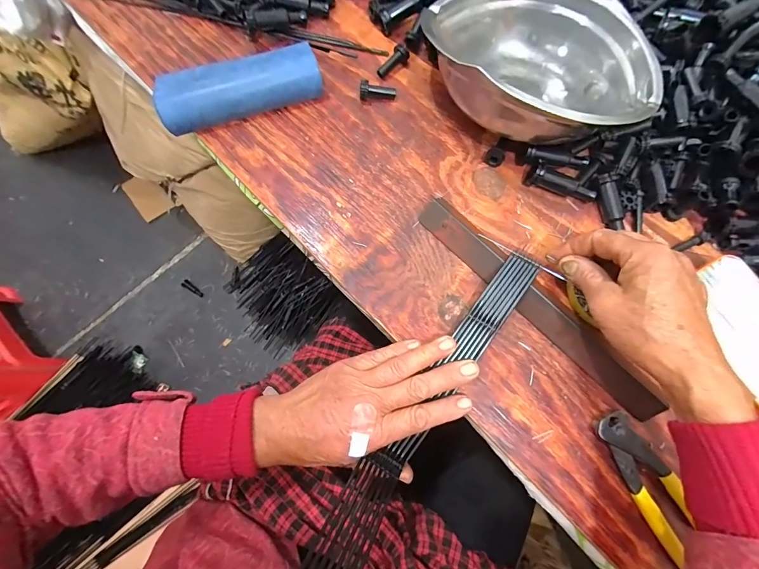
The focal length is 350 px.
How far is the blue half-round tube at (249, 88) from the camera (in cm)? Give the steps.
Opposite edges: (155, 109), (319, 68)
Real size ≈ 17.5 cm
Size in pixels = √((319 - 155)² + (109 - 68)²) = 169 px
Distance from the camera = focal length × real size / size in pixels = 350 × 17.5 / 169 = 36.2 cm
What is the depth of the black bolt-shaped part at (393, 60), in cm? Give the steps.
Opposite edges: (406, 46), (381, 78)
Real size ≈ 4.4 cm
Size in pixels = √((406 - 381)² + (78 - 46)²) = 41 px
Distance from the camera = focal length × real size / size in pixels = 350 × 4.4 / 41 = 37.6 cm
